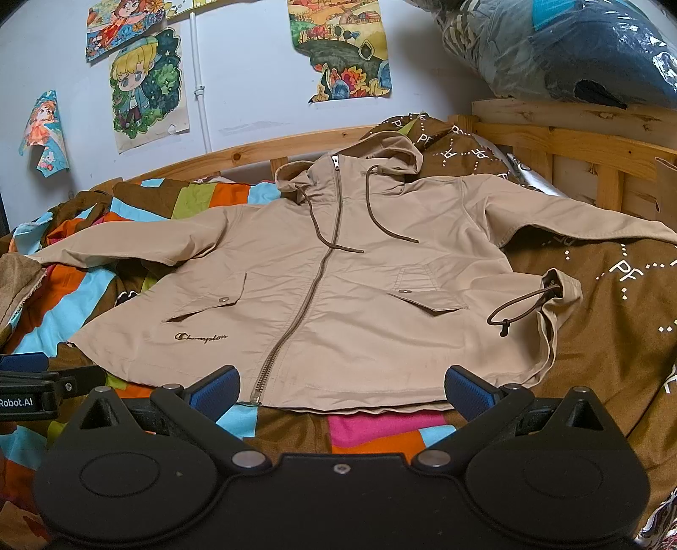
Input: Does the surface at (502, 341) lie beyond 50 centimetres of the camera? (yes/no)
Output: No.
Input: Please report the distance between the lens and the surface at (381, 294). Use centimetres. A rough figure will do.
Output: About 34 centimetres.
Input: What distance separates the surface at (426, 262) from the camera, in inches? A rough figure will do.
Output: About 16 inches.
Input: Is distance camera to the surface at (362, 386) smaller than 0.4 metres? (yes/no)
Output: Yes.
